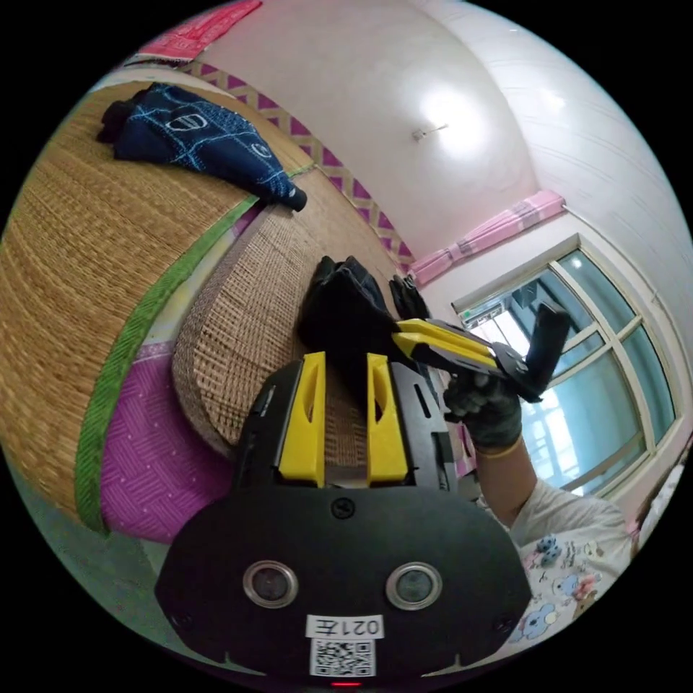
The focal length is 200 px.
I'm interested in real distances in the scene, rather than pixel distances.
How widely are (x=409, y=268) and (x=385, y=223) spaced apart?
750mm

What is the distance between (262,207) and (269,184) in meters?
0.066

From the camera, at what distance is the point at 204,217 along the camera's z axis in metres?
0.204

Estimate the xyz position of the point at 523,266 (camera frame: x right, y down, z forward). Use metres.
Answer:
(2.098, -1.041, 1.783)

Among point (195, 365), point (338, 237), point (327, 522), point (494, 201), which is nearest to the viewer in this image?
point (327, 522)

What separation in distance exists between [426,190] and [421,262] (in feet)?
3.149

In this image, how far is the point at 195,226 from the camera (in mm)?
186

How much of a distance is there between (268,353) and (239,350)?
39 mm

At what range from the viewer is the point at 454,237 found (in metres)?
2.335

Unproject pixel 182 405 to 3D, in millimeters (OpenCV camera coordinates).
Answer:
(-133, 41, 125)

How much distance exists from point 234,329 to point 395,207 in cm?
270.4

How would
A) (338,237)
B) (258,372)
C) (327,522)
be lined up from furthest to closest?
(338,237) > (258,372) > (327,522)

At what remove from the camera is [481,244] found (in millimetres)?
2100

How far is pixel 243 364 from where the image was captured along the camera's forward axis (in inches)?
7.57

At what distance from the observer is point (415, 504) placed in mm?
47

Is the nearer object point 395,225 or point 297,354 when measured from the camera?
point 297,354

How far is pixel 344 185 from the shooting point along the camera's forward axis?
6.096 ft

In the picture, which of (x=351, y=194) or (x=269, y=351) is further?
(x=351, y=194)

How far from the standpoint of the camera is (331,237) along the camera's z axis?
0.663 meters

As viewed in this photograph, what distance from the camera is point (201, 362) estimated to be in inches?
6.03

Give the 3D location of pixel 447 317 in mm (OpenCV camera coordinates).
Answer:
(1140, -411, 2210)

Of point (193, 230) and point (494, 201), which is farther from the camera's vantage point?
point (494, 201)

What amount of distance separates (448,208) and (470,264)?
780 mm
